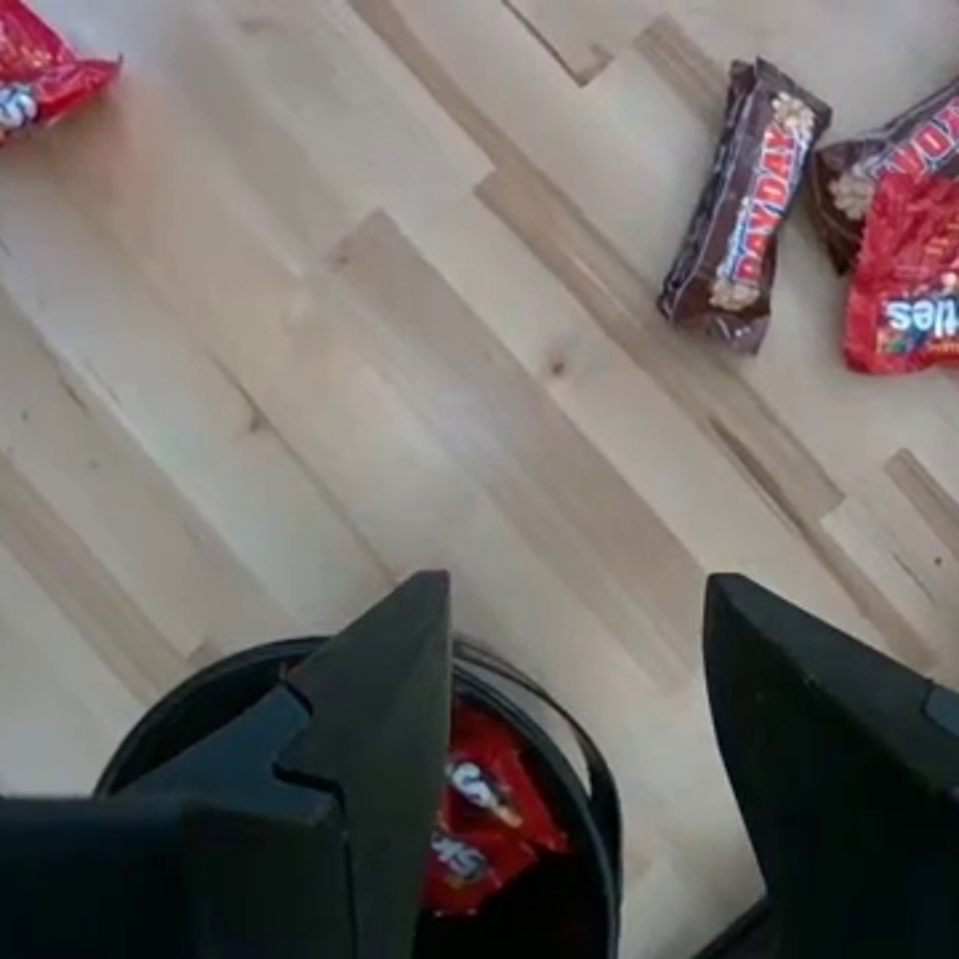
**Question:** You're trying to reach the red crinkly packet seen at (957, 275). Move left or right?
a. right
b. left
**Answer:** a. right

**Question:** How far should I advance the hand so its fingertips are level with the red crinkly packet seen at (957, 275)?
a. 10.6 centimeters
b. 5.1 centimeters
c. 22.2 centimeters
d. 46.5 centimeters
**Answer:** c. 22.2 centimeters

